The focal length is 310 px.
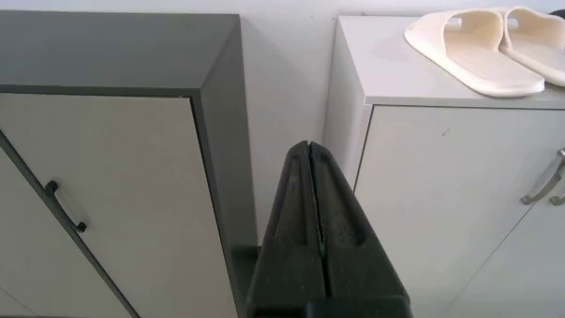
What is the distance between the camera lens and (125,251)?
50.8cm

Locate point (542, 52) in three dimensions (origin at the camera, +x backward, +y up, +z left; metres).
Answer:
(-0.338, 0.119, -0.288)

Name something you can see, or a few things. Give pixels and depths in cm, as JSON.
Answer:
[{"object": "cream slippers", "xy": [496, 49], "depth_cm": 34.5}, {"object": "cabinet", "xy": [453, 199], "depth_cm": 38.9}]

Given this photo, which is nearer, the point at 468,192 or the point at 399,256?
the point at 468,192

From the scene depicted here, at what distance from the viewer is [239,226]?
23.27 inches

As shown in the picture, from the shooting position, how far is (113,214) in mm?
447

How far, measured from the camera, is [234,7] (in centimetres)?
49.5

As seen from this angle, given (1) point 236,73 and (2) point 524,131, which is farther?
(1) point 236,73

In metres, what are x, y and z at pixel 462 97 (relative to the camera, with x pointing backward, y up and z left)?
(-0.297, 0.060, -0.175)

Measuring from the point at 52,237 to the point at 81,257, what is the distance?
2.31 inches

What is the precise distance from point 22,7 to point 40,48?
0.194 m

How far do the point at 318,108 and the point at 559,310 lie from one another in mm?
625

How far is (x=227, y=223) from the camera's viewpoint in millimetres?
488

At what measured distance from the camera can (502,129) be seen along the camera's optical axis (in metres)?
0.316

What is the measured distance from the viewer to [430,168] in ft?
1.160

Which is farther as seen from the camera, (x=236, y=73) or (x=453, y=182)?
(x=236, y=73)

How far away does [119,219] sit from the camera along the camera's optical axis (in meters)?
0.454

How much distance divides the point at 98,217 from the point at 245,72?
33.8 centimetres
